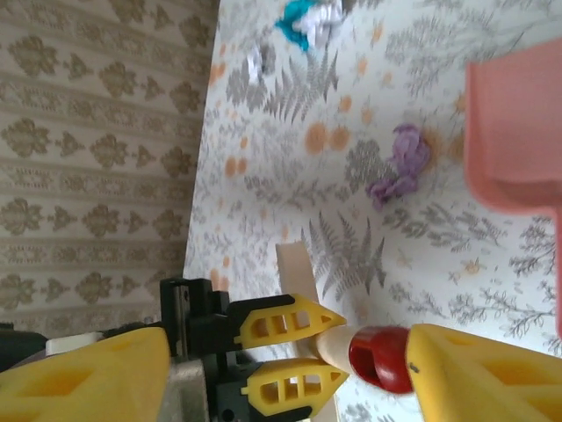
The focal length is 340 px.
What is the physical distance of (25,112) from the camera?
592mm

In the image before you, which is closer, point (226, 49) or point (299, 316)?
point (299, 316)

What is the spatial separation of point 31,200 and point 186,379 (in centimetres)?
61.2

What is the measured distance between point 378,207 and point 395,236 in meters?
0.035

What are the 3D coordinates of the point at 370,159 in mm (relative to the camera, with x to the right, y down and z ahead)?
(90, -53, 358)

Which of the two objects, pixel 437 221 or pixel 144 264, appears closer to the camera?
pixel 437 221

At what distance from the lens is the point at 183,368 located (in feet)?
0.581

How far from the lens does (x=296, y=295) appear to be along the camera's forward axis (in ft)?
0.645

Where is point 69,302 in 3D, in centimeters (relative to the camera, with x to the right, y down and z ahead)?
(-43.0, 18.5, 68.2)

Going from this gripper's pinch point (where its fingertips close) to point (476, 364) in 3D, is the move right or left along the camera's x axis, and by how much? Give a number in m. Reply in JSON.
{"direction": "right", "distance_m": 0.039}

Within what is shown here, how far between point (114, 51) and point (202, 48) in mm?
184

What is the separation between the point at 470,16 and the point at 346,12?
0.158 m

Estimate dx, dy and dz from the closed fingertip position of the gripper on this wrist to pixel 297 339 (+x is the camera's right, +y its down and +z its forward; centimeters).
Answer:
(0.7, 4.4, 11.7)

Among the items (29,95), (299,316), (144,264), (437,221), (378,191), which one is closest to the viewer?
(299,316)

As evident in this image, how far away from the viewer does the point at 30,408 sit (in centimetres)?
6.1

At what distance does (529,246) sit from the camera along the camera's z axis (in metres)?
0.240

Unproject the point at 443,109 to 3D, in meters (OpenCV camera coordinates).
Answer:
(0.140, -0.088, 0.297)

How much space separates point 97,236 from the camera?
693 millimetres

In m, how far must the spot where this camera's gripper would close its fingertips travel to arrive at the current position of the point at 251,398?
0.101

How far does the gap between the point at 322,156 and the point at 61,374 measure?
1.210 feet

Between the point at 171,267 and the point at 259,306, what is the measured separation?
66.1cm

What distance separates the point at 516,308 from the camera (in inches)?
9.58

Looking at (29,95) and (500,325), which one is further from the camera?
(29,95)

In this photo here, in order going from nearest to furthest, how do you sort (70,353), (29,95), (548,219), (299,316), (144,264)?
(70,353) < (299,316) < (548,219) < (29,95) < (144,264)

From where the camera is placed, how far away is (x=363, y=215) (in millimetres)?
361

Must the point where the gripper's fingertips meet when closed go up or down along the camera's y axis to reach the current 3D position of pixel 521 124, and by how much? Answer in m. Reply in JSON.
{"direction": "up", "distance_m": 0.099}

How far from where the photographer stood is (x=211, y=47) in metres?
0.764
